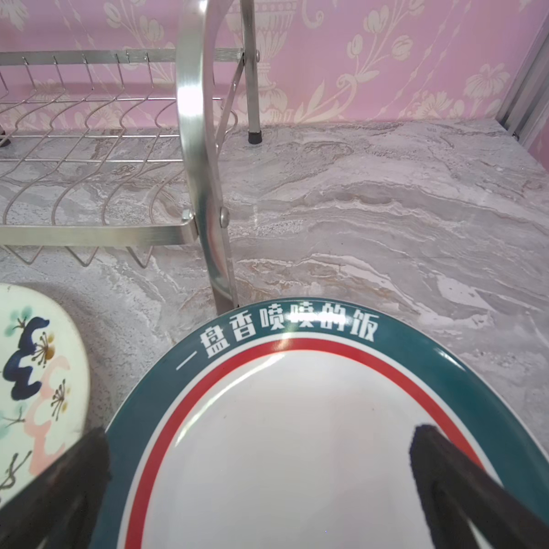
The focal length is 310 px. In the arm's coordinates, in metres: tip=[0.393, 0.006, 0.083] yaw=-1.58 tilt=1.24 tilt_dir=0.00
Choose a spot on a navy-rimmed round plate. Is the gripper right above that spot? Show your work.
Navy-rimmed round plate: pixel (261, 431)
Going straight down, the gripper lands at: (261, 495)
Gap right in the image ≈ 0.000 m
Gap up in the image ≈ 0.027 m
Image right, in the arm's axes = (cos(yaw), sin(yaw)) = (cos(-1.58), sin(-1.58)) = (-0.009, -1.000)
Image up, in the arm's axes = (-sin(yaw), cos(yaw)) = (1.000, -0.009)
Move = gap right * image right + gap up * image up = 0.000 * (-0.009, -1.000) + 0.027 * (1.000, -0.009) = (0.027, 0.000) m
New position = tip + move = (0.393, 0.006) + (0.027, 0.000) = (0.420, 0.006) m
Distance to move = sqrt(0.027^2 + 0.000^2) = 0.027 m
Lined up (within 0.02 m)? 0.027 >= 0.02, so no
